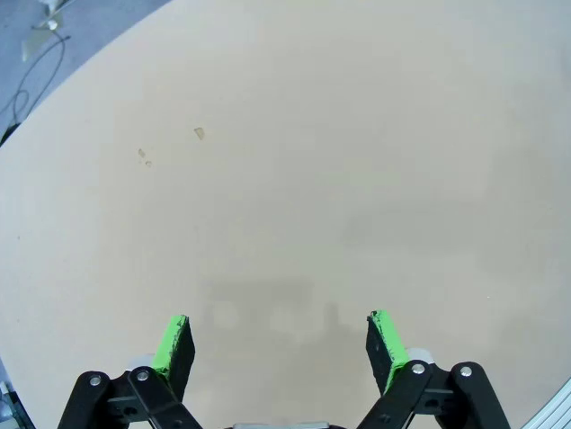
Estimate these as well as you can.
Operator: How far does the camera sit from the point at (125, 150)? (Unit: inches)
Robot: 10.4
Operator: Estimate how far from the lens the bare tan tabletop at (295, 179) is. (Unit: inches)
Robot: 10.0
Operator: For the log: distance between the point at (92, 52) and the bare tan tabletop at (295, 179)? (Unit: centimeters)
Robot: 144.5
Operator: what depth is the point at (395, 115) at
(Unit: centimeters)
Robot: 26.1
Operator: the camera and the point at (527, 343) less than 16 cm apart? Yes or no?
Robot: no
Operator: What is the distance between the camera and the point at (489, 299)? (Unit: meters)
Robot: 0.230
